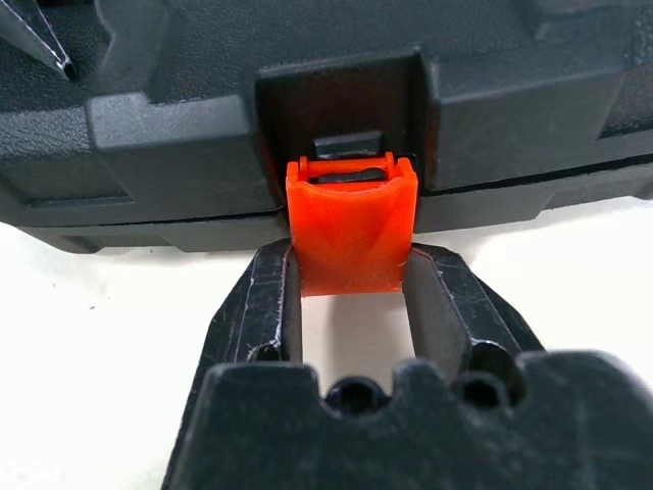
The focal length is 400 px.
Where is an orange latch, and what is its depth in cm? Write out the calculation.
Location: (350, 206)
Opposite edges: (291, 227), (413, 220)
Size in the image = √((413 - 291)² + (227 - 220)²) = 122 px
Actual size ≈ 2.7 cm
Distance from the camera = focal length · actual size / size in the image = 400 · 2.7 / 122 = 8.9 cm
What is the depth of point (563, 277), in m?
0.116
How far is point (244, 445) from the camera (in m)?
0.050
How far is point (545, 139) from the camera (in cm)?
7.9
